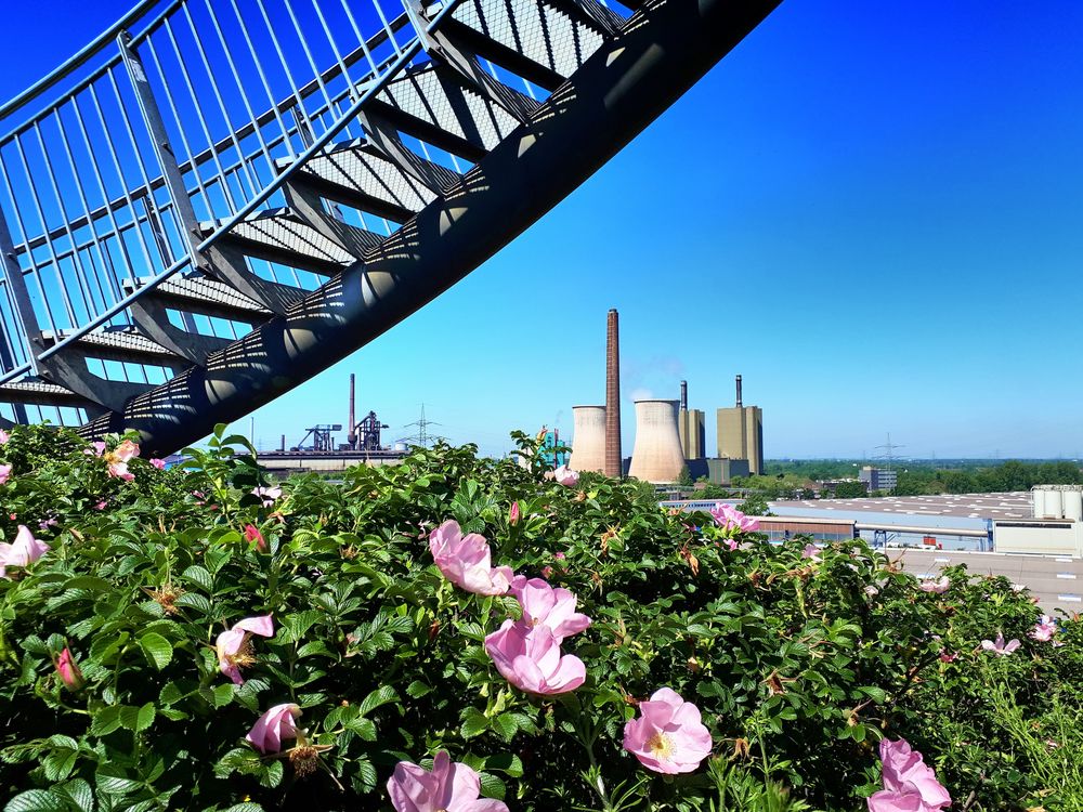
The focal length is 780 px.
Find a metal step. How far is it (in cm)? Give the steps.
Pixel: (288, 241)
Opposite edges: (199, 226), (377, 244)
Size in pixels = sqrt((377 - 199)**2 + (244 - 226)**2) = 179 px
Real size ~ 90.0 cm
Depth = focal length * real size / size in pixels = 780 * 90.0 / 179 = 392.2 cm
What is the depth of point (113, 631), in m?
2.410
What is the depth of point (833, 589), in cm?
277.1
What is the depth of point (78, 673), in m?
2.415
